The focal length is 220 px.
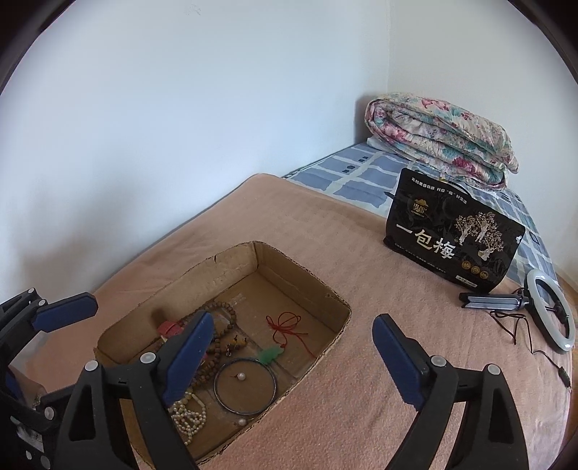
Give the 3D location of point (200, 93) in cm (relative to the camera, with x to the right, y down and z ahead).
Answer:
(-17.1, -29.8, 31.7)

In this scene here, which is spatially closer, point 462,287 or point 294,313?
point 294,313

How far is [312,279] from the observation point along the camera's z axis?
246 mm

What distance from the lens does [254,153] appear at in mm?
511

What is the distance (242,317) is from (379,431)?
21.5 cm

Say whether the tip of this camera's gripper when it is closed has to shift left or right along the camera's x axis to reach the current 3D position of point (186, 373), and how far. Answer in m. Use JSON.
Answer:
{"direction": "left", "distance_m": 0.044}

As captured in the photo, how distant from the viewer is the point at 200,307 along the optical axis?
0.273 metres

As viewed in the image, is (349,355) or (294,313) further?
(294,313)

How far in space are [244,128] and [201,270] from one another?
1.176 ft

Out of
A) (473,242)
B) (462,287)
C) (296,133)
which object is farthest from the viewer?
(296,133)

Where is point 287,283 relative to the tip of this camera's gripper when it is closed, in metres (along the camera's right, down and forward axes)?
(-0.005, 0.006, 0.159)

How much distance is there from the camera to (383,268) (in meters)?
0.341

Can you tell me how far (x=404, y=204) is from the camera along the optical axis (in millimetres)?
319

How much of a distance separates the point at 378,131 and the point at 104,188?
3.235 ft

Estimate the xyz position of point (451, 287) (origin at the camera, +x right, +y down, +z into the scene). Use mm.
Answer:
(276, 64, 307)

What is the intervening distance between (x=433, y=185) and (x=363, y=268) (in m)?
0.173

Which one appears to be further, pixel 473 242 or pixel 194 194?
pixel 194 194

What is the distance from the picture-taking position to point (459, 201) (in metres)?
0.256

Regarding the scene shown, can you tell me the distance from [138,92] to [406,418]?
0.582m

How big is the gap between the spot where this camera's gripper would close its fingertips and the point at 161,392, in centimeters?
8.8

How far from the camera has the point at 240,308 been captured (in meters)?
0.277

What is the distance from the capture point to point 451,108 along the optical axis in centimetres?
58.7

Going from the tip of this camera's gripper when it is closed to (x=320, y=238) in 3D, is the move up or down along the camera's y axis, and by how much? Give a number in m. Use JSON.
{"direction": "up", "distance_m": 0.058}

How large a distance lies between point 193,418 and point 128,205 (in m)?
0.348

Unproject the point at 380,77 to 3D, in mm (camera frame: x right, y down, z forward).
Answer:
(493, -956, 872)

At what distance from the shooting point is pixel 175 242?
1.236 feet

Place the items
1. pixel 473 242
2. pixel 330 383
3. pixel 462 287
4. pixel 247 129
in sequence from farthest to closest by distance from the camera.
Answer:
pixel 247 129 → pixel 462 287 → pixel 473 242 → pixel 330 383
